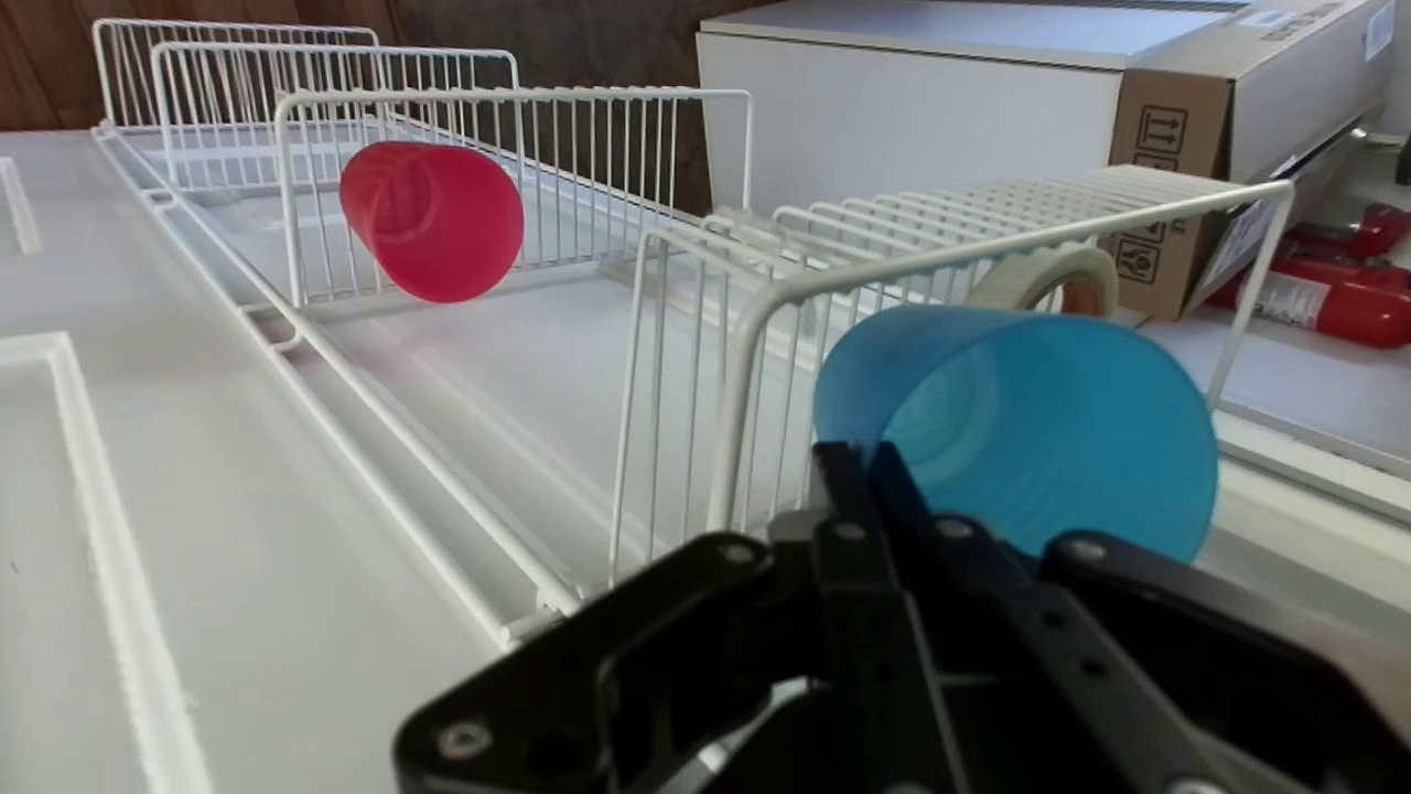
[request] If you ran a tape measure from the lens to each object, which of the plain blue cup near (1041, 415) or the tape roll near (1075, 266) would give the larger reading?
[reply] The tape roll.
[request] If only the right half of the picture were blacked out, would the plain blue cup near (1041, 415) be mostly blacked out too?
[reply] Yes.
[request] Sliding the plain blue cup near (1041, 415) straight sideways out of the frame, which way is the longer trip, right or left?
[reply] Left.
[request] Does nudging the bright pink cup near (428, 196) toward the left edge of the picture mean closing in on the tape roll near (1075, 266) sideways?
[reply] No.
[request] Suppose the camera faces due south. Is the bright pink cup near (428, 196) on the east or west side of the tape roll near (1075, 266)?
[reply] East.
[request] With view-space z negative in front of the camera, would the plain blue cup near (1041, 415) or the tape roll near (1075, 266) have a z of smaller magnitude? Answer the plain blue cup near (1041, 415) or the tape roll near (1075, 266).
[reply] The plain blue cup.
